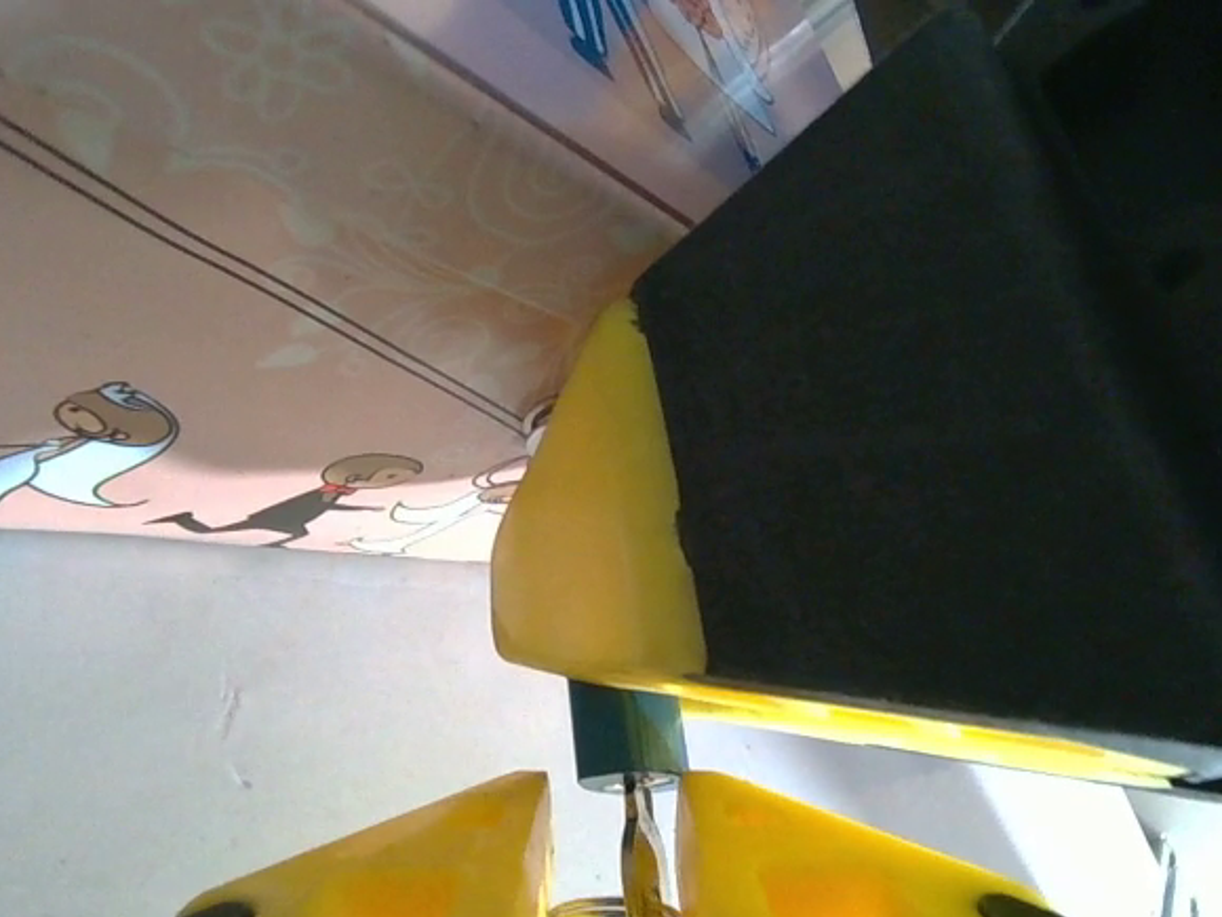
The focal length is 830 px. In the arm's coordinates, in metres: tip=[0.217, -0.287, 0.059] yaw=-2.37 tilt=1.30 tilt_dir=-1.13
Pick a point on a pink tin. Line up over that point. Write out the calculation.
Pink tin: pixel (178, 275)
Spot straight below the gripper: (613, 813)
Offset right in the picture ~ -0.064 m
Offset up in the picture ~ 0.026 m
Picture right, in the arm's axes = (cos(yaw), sin(yaw)) = (cos(-2.37), sin(-2.37)) = (-0.717, -0.697)
Picture up, in the arm's axes = (-sin(yaw), cos(yaw)) = (0.697, -0.717)
Move = offset right * picture right + offset up * picture up = -0.064 * (-0.717, -0.697) + 0.026 * (0.697, -0.717) = (0.064, 0.026) m
Target = tip + move = (0.217, -0.287) + (0.064, 0.026) = (0.281, -0.261) m
Length of the move = sqrt(0.064**2 + 0.026**2) = 0.069 m
Lined up to begin with (within 0.02 m)? 0.069 >= 0.02, so no
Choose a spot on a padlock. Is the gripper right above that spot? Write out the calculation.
Padlock: pixel (628, 743)
Spot straight below the gripper: (613, 813)
Offset right in the picture ~ -0.008 m
Offset up in the picture ~ 0.003 m
Picture right, in the arm's axes = (cos(yaw), sin(yaw)) = (cos(-2.37), sin(-2.37)) = (-0.717, -0.697)
Picture up, in the arm's axes = (-sin(yaw), cos(yaw)) = (0.697, -0.717)
Move = offset right * picture right + offset up * picture up = -0.008 * (-0.717, -0.697) + 0.003 * (0.697, -0.717) = (0.008, 0.003) m
Target = tip + move = (0.217, -0.287) + (0.008, 0.003) = (0.225, -0.284) m
Length of the move = sqrt(0.008**2 + 0.003**2) = 0.009 m
Lined up (within 0.02 m)? 0.009 < 0.02, so yes
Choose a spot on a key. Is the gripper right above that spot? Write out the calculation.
Key: pixel (641, 840)
Spot straight below the gripper: (613, 813)
Offset right in the picture ~ 0.001 m
Offset up in the picture ~ -0.004 m
Picture right, in the arm's axes = (cos(yaw), sin(yaw)) = (cos(-2.37), sin(-2.37)) = (-0.717, -0.697)
Picture up, in the arm's axes = (-sin(yaw), cos(yaw)) = (0.697, -0.717)
Move = offset right * picture right + offset up * picture up = 0.001 * (-0.717, -0.697) + (-0.004) * (0.697, -0.717) = (-0.004, 0.002) m
Target = tip + move = (0.217, -0.287) + (-0.004, 0.002) = (0.213, -0.285) m
Length of the move = sqrt((-0.004)**2 + 0.002**2) = 0.004 m
Lined up (within 0.02 m)? 0.004 < 0.02, so yes
